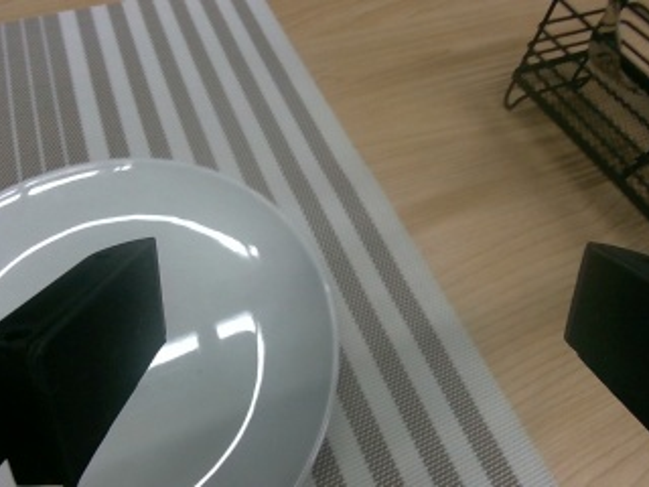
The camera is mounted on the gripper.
I'd like the distance from the camera to the white plate at x=230, y=274. Answer in a sentence.

Relative to the camera, the white plate at x=230, y=274 sits at a depth of 21.7 cm.

Camera distance of the surface at x=17, y=151? Answer in a sentence.

The surface at x=17, y=151 lies at roughly 25.4 cm from the camera.

Distance of the surface at x=617, y=203 from camera < 40 cm? Reply YES or NO.

YES

Give me the depth of the surface at x=55, y=47. Answer in a sentence.

Looking through the camera, the surface at x=55, y=47 is about 30.2 cm away.

What depth would a depth sensor at the camera report for the surface at x=98, y=232? Answer in a sentence.

The camera is separated from the surface at x=98, y=232 by 22.5 cm.

